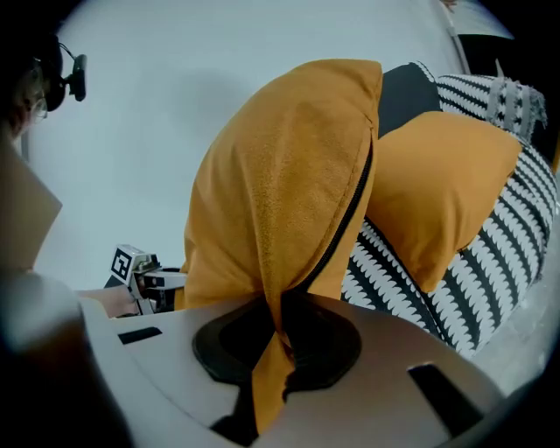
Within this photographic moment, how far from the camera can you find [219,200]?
10.0 centimetres

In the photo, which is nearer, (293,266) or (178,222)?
(293,266)

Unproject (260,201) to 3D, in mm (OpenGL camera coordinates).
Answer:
(-15, 15, -82)

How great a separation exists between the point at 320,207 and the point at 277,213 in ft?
0.10

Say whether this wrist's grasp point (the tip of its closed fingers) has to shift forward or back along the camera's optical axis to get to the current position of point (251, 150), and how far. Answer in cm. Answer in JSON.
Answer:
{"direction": "back", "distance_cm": 2.3}

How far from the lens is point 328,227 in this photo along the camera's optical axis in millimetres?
91

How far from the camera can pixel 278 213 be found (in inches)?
3.29

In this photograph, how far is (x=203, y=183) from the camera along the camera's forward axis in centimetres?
10.9

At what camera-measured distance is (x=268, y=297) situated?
8.6 centimetres

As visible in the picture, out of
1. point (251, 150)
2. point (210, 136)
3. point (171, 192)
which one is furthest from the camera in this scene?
point (171, 192)

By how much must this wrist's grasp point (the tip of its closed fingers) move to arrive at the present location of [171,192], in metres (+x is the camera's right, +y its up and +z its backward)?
(-0.452, 0.189, -0.330)

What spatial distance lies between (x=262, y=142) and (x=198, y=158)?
0.46 meters

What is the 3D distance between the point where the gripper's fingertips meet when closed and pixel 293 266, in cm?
3.2

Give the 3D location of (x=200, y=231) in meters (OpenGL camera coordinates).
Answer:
(-0.077, -0.006, -0.111)

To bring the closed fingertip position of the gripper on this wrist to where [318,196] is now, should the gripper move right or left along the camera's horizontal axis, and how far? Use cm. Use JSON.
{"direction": "right", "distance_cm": 3.1}

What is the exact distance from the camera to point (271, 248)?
0.08 m

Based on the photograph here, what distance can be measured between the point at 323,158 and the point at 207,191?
9.8 centimetres

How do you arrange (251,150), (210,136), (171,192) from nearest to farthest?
(251,150) < (210,136) < (171,192)

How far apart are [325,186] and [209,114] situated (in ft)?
1.58

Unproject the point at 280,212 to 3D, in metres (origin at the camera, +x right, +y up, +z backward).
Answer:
(-0.002, 0.008, -0.084)

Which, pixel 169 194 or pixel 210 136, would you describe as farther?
pixel 169 194

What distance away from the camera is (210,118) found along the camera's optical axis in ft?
1.07

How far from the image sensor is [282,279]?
0.09 meters

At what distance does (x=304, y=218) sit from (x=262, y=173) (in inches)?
1.57

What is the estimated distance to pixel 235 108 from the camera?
0.32 meters

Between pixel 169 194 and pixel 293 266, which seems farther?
pixel 169 194

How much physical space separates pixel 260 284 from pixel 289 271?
0.03m
